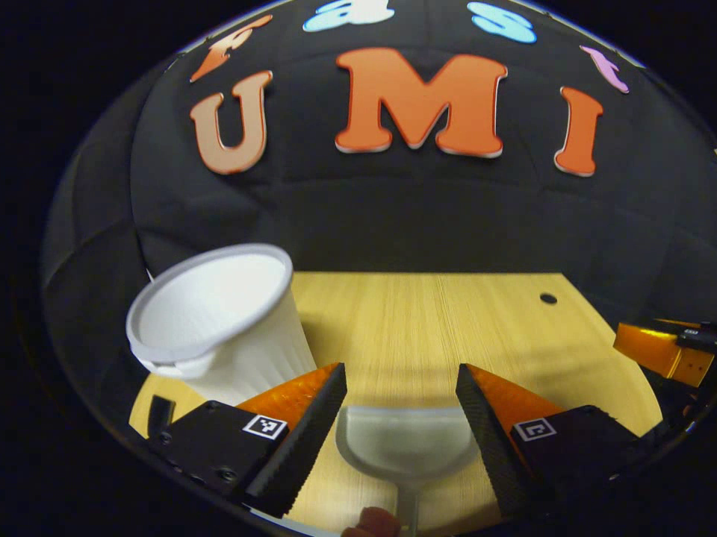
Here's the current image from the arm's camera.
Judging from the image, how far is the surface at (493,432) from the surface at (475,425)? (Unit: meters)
roughly 0.03 m

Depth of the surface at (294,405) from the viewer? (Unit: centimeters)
roughly 9 cm

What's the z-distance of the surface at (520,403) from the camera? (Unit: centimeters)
roughly 7 cm

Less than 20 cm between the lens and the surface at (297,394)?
yes

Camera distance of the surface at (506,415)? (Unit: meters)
roughly 0.06 m

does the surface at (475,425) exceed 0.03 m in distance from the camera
yes

